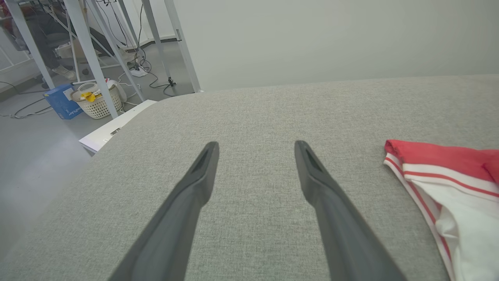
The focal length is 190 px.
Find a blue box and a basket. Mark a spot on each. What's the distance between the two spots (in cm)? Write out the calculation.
Blue box: at (66, 107), depth ≈ 120.4 cm
Basket: at (96, 109), depth ≈ 110.3 cm
Gap in the image plane ≈ 29.1 cm
Depth gap = 120.4 − 110.3 = 10.1 cm
Straight-line distance = √(gap in the image plane² + depth gap²) = √(29.1² + 10.1²) = 30.8 cm
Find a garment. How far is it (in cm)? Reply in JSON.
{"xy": [446, 175], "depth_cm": 15.4}
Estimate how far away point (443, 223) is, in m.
0.132
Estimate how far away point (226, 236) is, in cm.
16.4
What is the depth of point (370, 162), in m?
0.195
